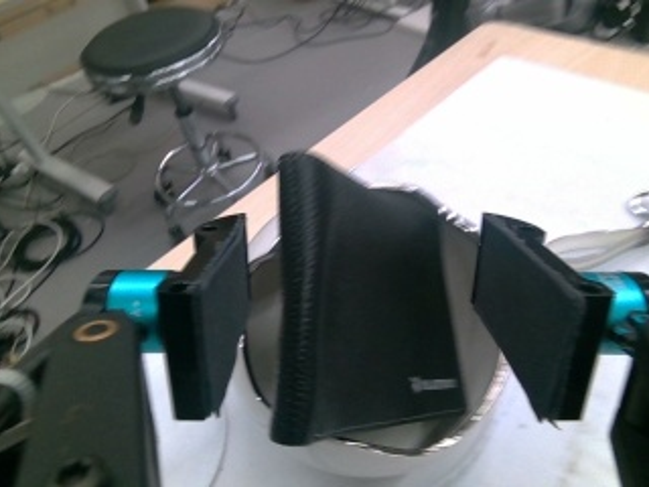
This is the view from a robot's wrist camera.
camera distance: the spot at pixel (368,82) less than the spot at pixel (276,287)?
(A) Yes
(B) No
(B)
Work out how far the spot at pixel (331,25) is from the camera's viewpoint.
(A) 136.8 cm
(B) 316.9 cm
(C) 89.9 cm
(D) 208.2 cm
(D)
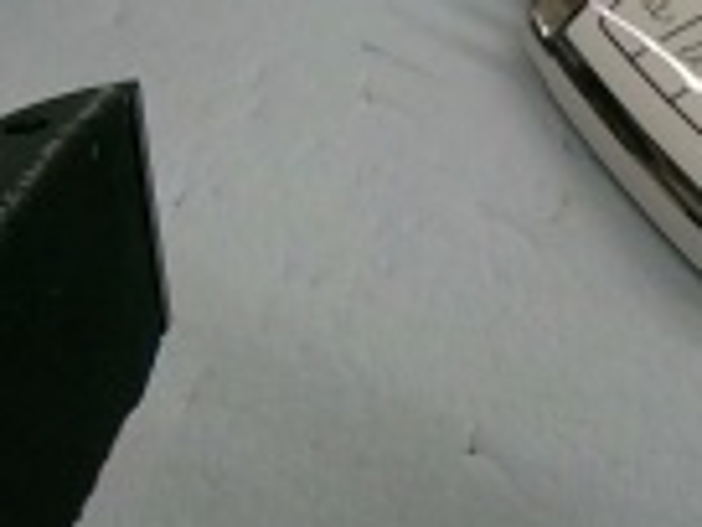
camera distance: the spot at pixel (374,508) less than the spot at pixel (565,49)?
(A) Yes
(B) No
(A)
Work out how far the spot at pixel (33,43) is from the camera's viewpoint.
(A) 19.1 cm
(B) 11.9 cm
(A)
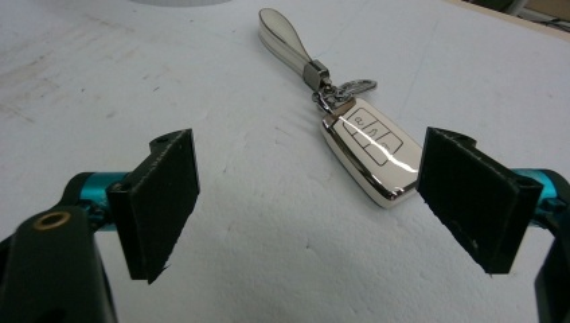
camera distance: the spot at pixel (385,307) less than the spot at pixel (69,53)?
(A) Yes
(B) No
(A)
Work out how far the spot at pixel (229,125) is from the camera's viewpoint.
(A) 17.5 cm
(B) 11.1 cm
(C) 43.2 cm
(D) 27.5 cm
(A)
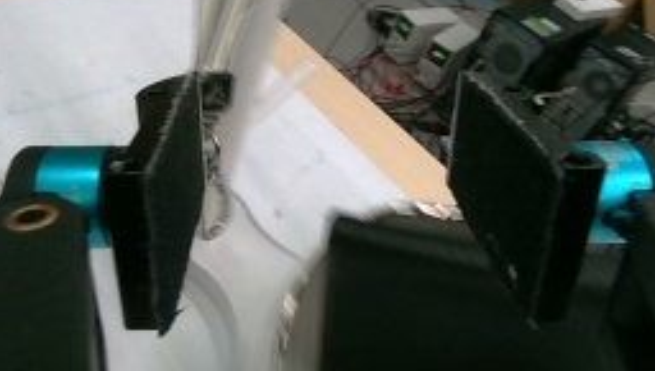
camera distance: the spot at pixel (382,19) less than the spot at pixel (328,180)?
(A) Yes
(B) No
(B)
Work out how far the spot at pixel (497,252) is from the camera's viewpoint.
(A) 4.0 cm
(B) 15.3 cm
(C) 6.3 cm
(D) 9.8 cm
(D)
